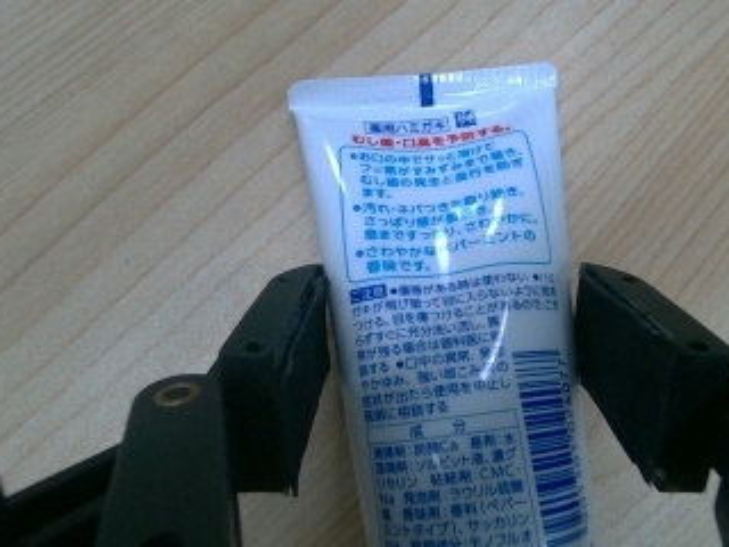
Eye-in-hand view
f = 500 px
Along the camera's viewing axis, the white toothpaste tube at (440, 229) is 9.8 cm out.
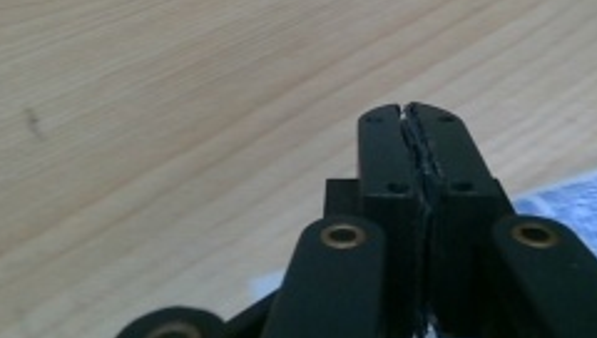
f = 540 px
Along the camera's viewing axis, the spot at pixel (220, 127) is 19.1 cm out.
